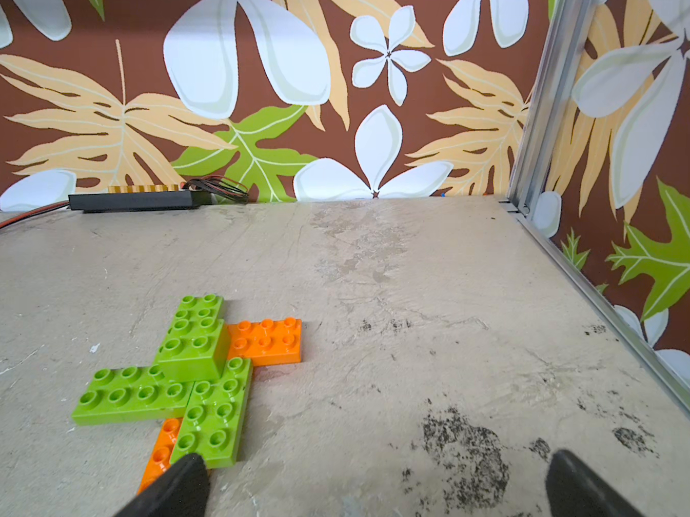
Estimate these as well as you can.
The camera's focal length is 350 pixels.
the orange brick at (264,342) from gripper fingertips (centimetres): 16.7
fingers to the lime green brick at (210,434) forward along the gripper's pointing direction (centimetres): 6.8
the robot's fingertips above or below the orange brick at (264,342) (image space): below
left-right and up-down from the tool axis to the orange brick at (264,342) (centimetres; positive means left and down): 7.8, 6.1
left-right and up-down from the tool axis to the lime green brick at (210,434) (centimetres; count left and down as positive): 9.0, 6.9
